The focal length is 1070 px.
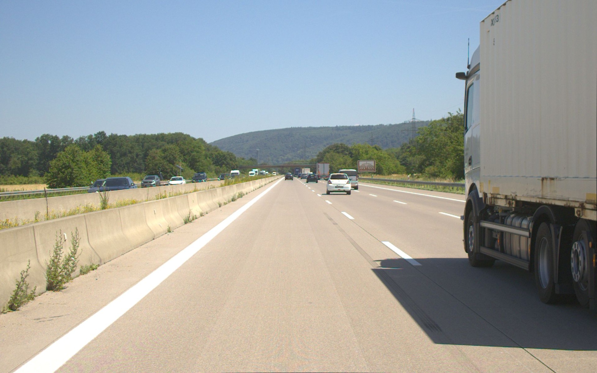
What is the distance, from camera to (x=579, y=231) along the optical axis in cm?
1116

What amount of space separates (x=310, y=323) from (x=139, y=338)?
72.9 inches

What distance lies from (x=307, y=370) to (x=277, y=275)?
24.4ft

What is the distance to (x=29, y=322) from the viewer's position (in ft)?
35.3

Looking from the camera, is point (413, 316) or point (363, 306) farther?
point (363, 306)

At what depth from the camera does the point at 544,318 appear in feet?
36.9

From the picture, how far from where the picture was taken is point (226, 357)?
882 cm

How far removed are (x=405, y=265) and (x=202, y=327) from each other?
7.46 meters

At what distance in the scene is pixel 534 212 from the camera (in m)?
13.8

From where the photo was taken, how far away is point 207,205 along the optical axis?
124 ft

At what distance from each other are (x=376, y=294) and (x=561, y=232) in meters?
2.45

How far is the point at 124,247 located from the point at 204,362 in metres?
10.8

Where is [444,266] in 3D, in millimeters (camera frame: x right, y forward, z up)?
(2405, 17368, -1351)

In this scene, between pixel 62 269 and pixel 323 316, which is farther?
pixel 62 269

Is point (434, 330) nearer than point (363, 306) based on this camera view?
Yes

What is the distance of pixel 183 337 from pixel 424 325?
97.5 inches

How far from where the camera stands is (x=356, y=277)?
50.4 ft

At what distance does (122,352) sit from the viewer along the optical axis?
8925 millimetres

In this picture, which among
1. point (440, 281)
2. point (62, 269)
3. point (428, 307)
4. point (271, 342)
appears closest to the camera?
point (271, 342)

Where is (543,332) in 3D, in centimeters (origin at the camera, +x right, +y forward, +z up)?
(238, 1028, -143)

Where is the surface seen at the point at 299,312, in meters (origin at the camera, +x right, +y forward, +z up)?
(0.03, 11.56, -1.40)

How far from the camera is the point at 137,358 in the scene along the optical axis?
28.4 feet

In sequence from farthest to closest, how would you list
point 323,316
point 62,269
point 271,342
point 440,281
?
point 440,281 → point 62,269 → point 323,316 → point 271,342
